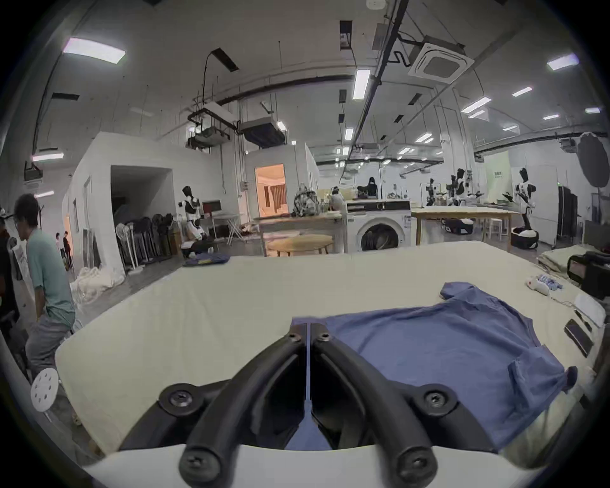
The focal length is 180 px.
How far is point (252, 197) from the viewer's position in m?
6.46

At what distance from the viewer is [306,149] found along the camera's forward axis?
6.12 meters

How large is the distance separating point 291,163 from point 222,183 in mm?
2535

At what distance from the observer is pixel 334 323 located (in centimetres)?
41.5

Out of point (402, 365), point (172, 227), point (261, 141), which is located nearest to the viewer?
point (402, 365)

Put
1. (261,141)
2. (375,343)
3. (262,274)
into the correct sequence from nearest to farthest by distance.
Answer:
(375,343), (262,274), (261,141)

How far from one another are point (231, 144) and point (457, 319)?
22.608 ft

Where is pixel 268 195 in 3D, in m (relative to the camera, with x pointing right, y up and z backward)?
(-1.443, 1.937, -6.863)

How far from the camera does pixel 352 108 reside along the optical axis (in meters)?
6.45

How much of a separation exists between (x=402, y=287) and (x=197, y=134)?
620.1cm

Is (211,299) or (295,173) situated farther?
(295,173)

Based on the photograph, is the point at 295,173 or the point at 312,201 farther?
the point at 295,173

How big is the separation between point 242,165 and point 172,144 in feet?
8.87

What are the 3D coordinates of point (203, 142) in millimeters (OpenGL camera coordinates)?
(-3306, 3313, -4702)

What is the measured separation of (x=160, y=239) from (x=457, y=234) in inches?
282.24

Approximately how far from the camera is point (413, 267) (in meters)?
0.71

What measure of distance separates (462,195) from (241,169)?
266.26 inches

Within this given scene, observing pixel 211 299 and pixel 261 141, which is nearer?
pixel 211 299

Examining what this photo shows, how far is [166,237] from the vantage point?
11.960 feet

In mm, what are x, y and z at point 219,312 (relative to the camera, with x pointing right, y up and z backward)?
(-265, -210, -491)

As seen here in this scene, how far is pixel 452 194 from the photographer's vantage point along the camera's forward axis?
371.5cm

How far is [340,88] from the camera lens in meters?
4.95

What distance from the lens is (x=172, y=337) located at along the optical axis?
0.36m
